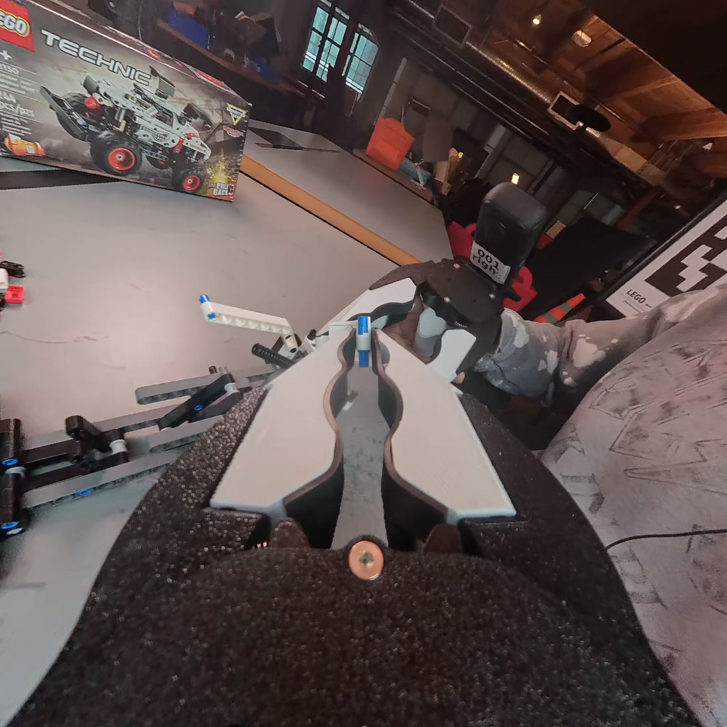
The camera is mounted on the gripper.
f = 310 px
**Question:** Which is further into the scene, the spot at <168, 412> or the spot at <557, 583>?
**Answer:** The spot at <168, 412>.

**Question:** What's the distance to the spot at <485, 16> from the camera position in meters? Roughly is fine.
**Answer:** 4.01 m.

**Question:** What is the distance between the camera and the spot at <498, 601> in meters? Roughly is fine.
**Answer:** 0.05 m.

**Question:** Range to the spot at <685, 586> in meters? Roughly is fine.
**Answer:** 0.18 m.

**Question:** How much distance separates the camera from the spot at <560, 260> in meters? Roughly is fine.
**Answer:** 1.15 m.

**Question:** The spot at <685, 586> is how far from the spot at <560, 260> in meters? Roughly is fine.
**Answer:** 1.23 m.

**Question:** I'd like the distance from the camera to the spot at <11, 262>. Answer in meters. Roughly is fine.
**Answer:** 0.24 m.

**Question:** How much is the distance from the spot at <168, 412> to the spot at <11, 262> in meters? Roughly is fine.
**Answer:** 0.20 m.

